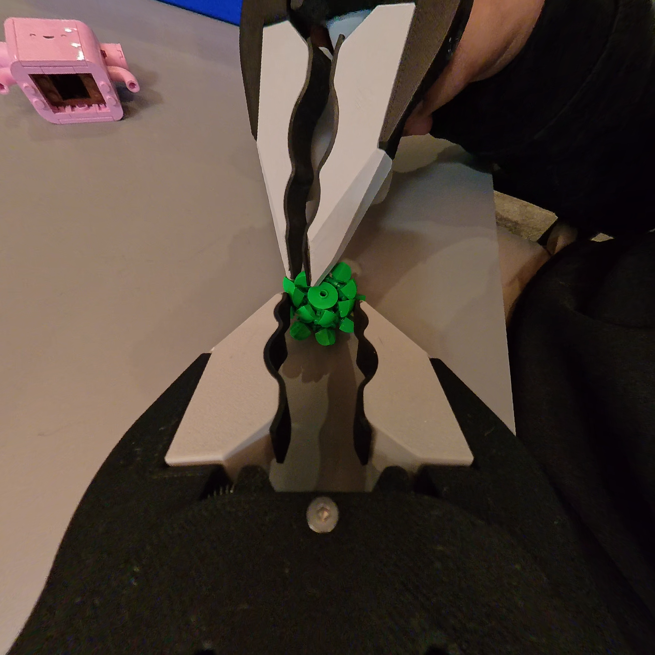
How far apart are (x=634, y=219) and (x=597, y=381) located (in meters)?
0.199

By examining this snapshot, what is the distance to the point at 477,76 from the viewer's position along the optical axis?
14.4 cm

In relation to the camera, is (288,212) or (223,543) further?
(288,212)

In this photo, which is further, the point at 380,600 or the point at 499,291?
the point at 499,291

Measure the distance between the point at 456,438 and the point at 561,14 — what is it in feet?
0.706

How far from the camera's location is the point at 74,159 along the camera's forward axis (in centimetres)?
18.1

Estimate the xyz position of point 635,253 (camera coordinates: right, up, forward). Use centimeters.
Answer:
(20.8, 5.0, 18.6)

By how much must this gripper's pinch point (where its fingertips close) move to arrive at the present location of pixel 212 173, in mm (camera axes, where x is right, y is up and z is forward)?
(-84, 97, 46)

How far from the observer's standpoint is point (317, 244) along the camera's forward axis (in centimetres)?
12.2

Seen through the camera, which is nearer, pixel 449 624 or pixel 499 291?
pixel 449 624

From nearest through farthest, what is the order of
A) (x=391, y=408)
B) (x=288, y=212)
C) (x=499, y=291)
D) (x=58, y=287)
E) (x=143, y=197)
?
1. (x=391, y=408)
2. (x=288, y=212)
3. (x=58, y=287)
4. (x=143, y=197)
5. (x=499, y=291)

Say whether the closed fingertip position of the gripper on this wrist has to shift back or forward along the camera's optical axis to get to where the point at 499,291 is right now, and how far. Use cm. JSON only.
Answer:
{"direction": "forward", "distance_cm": 5.9}

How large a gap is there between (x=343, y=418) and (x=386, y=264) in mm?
112

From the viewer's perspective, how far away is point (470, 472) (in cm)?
6.1

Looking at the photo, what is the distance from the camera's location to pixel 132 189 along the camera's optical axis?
0.181m

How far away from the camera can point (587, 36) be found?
0.487 feet

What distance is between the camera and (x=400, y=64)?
3.65 inches

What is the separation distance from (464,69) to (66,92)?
24.9cm

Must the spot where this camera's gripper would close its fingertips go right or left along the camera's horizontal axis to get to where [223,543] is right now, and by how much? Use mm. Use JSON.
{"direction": "left", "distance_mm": 18}

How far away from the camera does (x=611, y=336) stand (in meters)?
0.158

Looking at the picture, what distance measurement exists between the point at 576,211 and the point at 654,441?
225 millimetres

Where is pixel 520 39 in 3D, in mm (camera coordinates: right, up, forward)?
(96, 143, 137)

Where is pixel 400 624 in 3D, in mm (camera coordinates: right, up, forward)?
(10, -42, 39)

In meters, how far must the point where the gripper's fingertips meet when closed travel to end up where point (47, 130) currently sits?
0.224

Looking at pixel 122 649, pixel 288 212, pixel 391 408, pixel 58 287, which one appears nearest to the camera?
pixel 122 649

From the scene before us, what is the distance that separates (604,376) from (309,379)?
168 mm

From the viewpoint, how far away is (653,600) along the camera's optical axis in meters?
0.135
